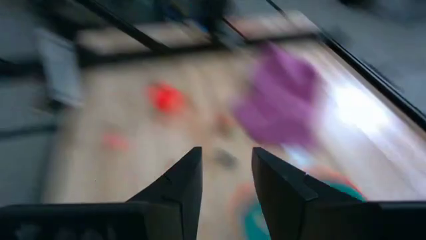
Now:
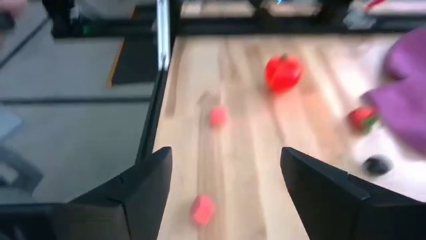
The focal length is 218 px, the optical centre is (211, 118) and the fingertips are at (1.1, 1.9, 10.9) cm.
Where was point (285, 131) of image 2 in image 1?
[169, 142]
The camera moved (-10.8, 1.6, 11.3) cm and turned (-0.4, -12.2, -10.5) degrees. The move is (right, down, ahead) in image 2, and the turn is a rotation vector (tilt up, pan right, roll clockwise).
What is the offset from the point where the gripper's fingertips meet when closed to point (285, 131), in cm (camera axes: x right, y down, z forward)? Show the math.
Same point in image 1: (169, 142)
Lens distortion: small
Corrected for the turn = (169, 142) rotated by (0.4, 12.2, 10.5) degrees = (212, 136)
Disparity in x = 212 − 285 = -73 px
Pixels from centre = 212 − 211 = 1 px
Depth = (focal length × move right − pixels from centre × move ahead) / disparity = (218 × (-10.8) − 1 × 11.3) / (-73) = (-2354.4 − 11.3) / (-73) = -2365.7 / (-73) = 32.4 cm
Right of the camera = (x − centre x) × depth / focal length = (285 − 211) × 32.4 / 218 = 11.0 cm
Down from the camera = (y − centre y) × depth / focal length = (131 − 118) × 32.4 / 218 = 1.9 cm
Offset = (right, down, depth) − fingertips = (11.0, 1.9, 32.4) − (1.1, 1.9, 10.9) = (9.9, 0.0, 21.5) cm
Between the fingers? no
